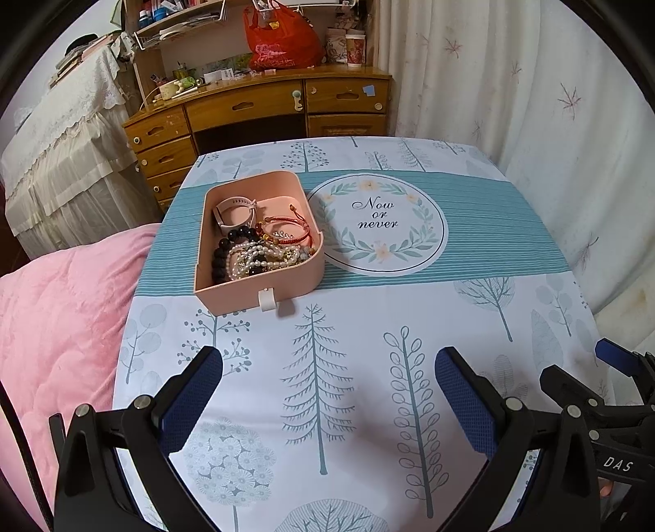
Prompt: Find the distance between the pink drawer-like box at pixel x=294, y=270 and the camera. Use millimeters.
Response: 228 millimeters.

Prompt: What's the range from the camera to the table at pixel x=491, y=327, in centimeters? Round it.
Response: 23 centimeters.

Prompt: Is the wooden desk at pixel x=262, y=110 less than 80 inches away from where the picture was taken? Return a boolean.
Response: True

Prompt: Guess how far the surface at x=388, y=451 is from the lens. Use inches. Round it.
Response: 7 inches.

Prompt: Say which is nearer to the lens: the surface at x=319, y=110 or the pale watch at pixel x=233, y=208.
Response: The pale watch at pixel x=233, y=208.

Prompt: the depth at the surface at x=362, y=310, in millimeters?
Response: 250 millimeters.

